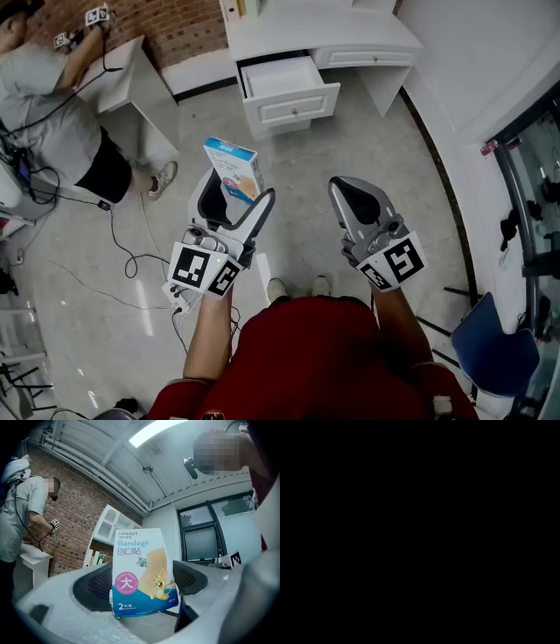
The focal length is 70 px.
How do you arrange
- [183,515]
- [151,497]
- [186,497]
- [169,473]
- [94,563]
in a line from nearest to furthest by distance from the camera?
[94,563], [169,473], [186,497], [183,515], [151,497]

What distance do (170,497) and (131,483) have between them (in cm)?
118.5

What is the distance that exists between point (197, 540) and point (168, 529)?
0.75 m

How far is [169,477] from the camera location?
128.5 centimetres

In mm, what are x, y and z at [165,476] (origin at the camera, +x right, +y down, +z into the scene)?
(594, -1355, 1288)

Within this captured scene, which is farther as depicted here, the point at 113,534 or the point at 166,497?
the point at 166,497

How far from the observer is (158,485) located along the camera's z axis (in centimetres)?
156.4

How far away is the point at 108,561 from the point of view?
1.23 metres

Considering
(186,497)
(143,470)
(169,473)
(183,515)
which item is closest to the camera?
(143,470)

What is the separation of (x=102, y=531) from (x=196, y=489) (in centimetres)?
233.7

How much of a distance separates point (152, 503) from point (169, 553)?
68.06 inches

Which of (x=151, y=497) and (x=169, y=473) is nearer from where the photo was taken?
(x=169, y=473)

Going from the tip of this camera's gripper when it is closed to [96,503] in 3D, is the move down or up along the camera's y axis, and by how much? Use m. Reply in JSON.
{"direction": "up", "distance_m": 0.672}

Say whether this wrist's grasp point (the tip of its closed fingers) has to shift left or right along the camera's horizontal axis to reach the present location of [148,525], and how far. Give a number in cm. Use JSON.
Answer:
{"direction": "right", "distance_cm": 23.0}

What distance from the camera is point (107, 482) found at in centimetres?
129.6

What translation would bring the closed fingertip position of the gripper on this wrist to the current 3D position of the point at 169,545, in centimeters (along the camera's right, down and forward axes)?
(61.6, 24.9, 127.1)

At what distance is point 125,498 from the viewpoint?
66.74 inches

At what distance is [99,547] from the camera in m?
1.15

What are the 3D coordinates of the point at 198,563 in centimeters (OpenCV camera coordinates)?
(123.5, 69.5, 108.2)

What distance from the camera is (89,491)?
3.646 feet

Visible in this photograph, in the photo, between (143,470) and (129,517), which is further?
(129,517)

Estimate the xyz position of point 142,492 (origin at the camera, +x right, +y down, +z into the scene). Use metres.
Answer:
(0.019, -1.195, 1.852)

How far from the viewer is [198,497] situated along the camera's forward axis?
1292 mm

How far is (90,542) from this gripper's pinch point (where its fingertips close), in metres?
1.05

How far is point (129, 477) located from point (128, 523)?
4.111 feet

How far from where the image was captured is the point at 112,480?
1304 millimetres

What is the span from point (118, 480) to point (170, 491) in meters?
1.43
